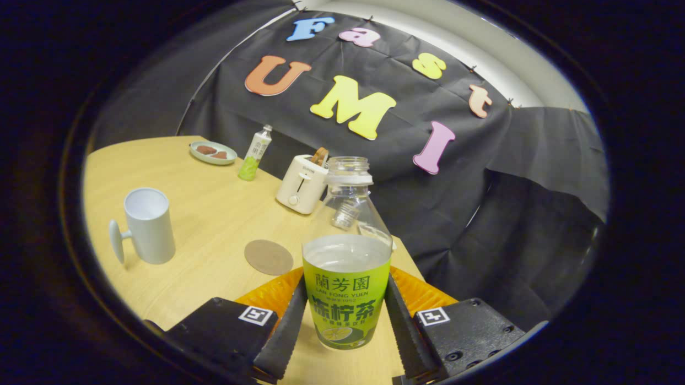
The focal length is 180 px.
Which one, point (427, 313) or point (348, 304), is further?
point (348, 304)

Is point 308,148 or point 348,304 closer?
point 348,304

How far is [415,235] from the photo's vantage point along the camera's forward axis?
0.861 meters

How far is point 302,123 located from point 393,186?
0.547 m

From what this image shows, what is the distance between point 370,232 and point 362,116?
782mm

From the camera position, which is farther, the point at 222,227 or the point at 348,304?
the point at 222,227

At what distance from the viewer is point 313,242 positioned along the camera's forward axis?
10.3 centimetres

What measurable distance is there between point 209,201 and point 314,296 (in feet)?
1.288

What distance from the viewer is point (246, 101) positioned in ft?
2.208

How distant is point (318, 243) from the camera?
10.0 cm

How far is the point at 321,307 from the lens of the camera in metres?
0.095

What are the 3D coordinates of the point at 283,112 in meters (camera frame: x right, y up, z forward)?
(-0.277, 0.428, 0.717)

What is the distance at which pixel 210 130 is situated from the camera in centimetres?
68.1

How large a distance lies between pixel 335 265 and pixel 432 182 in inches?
33.83

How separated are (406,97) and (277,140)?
2.227ft

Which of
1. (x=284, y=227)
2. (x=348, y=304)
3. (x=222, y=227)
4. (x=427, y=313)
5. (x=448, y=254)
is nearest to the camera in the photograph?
(x=427, y=313)

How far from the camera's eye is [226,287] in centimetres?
17.6

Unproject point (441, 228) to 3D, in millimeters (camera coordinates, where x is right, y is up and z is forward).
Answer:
(542, -225, 845)

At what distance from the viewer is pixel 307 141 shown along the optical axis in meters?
0.752

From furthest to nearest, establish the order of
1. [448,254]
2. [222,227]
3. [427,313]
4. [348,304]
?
[448,254] → [222,227] → [348,304] → [427,313]

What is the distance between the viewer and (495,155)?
0.751 m

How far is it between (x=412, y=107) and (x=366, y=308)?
935 mm

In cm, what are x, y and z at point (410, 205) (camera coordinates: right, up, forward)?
(33.5, -7.1, 83.5)
